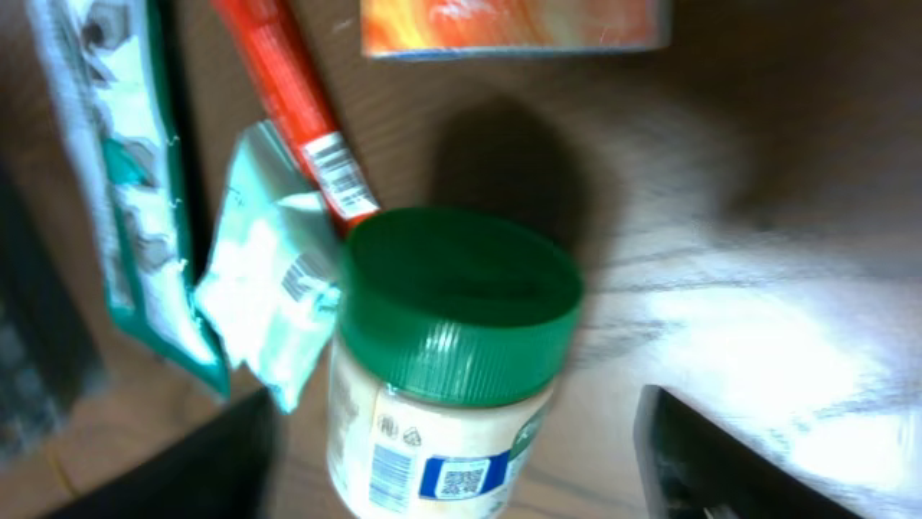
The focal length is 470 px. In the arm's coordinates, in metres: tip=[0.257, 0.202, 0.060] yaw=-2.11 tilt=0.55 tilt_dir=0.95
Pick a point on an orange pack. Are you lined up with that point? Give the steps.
Orange pack: at (421, 29)
Where the gripper would land: (465, 418)
Error right in the picture ≈ -0.035 m
Error up in the picture ≈ 0.076 m
Picture right, in the arm's axes = (cos(yaw), sin(yaw)) = (cos(-2.11), sin(-2.11)) = (-0.513, -0.858)
Picture up, in the arm's axes = (-sin(yaw), cos(yaw)) = (0.858, -0.513)
Move = error right × picture right + error up × picture up = -0.035 × (-0.513, -0.858) + 0.076 × (0.858, -0.513) = (0.083, -0.009) m
Goal = tip + move = (0.257, 0.202) + (0.083, -0.009) = (0.340, 0.193) m
Distance to move = √(0.083² + (-0.009)²) = 0.083 m
Lined up (within 0.02 m)? 0.083 ≥ 0.02, so no
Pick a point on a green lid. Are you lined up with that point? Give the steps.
Green lid: at (463, 287)
Where the gripper would land: (465, 418)
Error right in the picture ≈ -0.007 m
Error up in the picture ≈ 0.024 m
Picture right, in the arm's axes = (cos(yaw), sin(yaw)) = (cos(-2.11), sin(-2.11)) = (-0.513, -0.858)
Picture up, in the arm's axes = (-sin(yaw), cos(yaw)) = (0.858, -0.513)
Move = error right × picture right + error up × picture up = -0.007 × (-0.513, -0.858) + 0.024 × (0.858, -0.513) = (0.024, -0.006) m
Goal = tip + move = (0.257, 0.202) + (0.024, -0.006) = (0.281, 0.196) m
Distance to move = √(0.024² + (-0.006)²) = 0.025 m
Lined up (within 0.02 m)? 0.025 ≥ 0.02, so no
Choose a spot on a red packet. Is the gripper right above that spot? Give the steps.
Red packet: at (327, 152)
Where the gripper would land: (465, 418)
Error right in the picture ≈ -0.096 m
Error up in the picture ≈ 0.037 m
Picture right, in the arm's axes = (cos(yaw), sin(yaw)) = (cos(-2.11), sin(-2.11)) = (-0.513, -0.858)
Picture up, in the arm's axes = (-sin(yaw), cos(yaw)) = (0.858, -0.513)
Move = error right × picture right + error up × picture up = -0.096 × (-0.513, -0.858) + 0.037 × (0.858, -0.513) = (0.081, 0.063) m
Goal = tip + move = (0.257, 0.202) + (0.081, 0.063) = (0.338, 0.265) m
Distance to move = √(0.081² + 0.063²) = 0.103 m
Lined up (within 0.02 m)? 0.103 ≥ 0.02, so no
